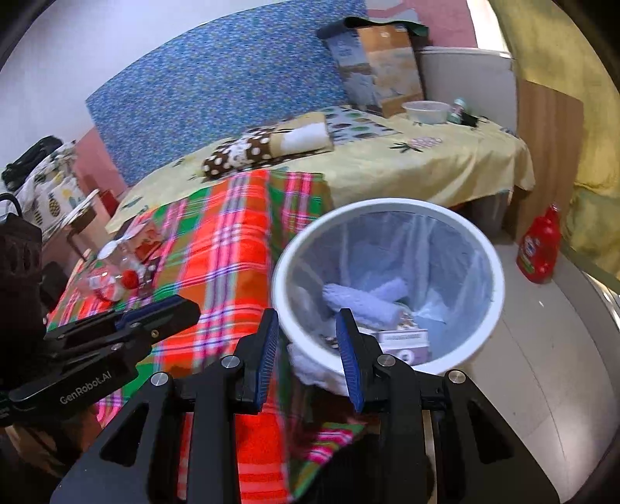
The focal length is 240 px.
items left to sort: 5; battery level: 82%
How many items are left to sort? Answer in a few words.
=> 5 items
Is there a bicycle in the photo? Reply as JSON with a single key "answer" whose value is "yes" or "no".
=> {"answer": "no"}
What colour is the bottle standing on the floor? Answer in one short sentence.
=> The bottle on the floor is red.
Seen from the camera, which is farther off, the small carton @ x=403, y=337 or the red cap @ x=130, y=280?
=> The red cap.
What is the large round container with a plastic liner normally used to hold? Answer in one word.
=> Trash
